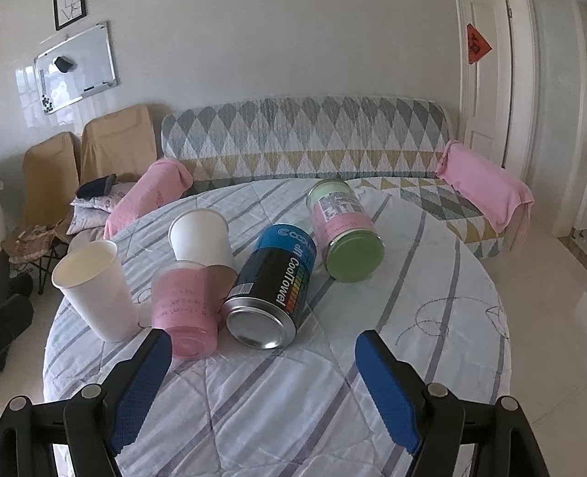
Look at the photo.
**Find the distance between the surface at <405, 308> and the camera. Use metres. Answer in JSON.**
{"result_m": 0.261}

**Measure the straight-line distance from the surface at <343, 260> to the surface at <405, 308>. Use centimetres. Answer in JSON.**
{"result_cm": 8.0}

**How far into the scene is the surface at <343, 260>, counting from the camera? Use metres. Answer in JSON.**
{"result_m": 0.283}

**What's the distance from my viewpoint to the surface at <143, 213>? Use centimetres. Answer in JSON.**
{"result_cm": 86.5}

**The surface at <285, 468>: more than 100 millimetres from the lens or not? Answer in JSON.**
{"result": true}

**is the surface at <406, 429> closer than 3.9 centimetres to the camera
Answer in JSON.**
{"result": false}

